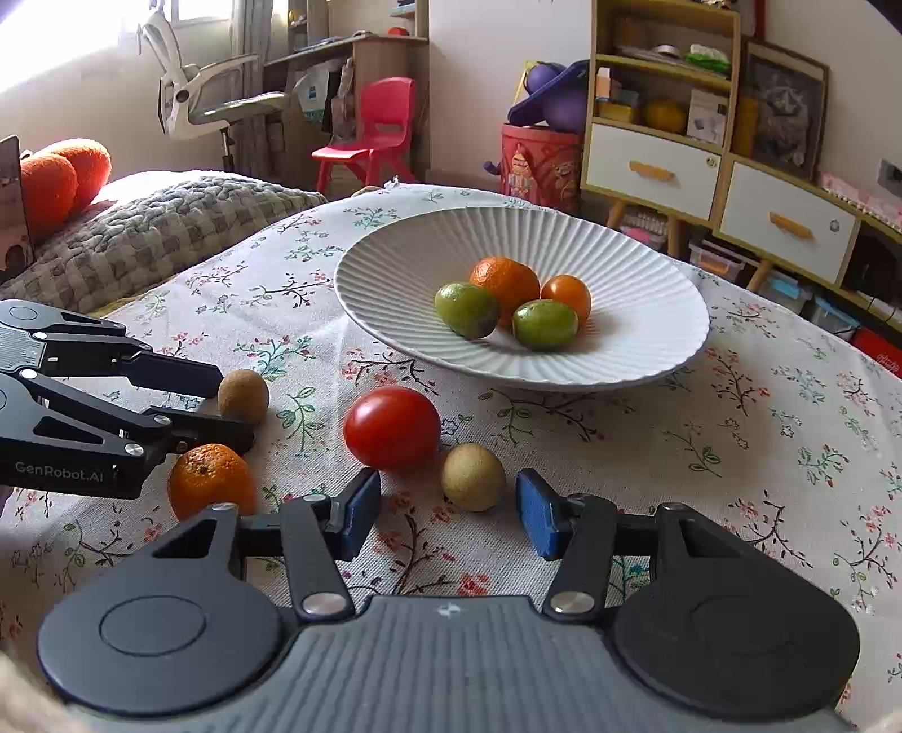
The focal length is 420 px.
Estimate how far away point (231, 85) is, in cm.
145.7
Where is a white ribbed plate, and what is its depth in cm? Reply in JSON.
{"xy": [646, 327], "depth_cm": 20.9}
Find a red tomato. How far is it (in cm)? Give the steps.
Location: (393, 426)
Endpoints: (343, 428), (440, 428)
Apparent size = 440 - 343 = 97 px
Actual size ~ 3.8 cm
Distance from the camera = focal length * actual size / apparent size = 420 * 3.8 / 97 = 16.5 cm
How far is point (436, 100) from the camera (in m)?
1.413
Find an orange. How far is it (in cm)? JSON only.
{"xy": [211, 474], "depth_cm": 12.7}
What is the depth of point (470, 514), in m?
0.152
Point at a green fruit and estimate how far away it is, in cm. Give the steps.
Location: (468, 309)
Endpoints: (444, 285), (491, 332)
Apparent size = sqrt((491 - 444)**2 + (332 - 285)**2) = 66 px
Actual size ~ 3.4 cm
Distance from the camera = focal length * actual size / apparent size = 420 * 3.4 / 66 = 21.6 cm
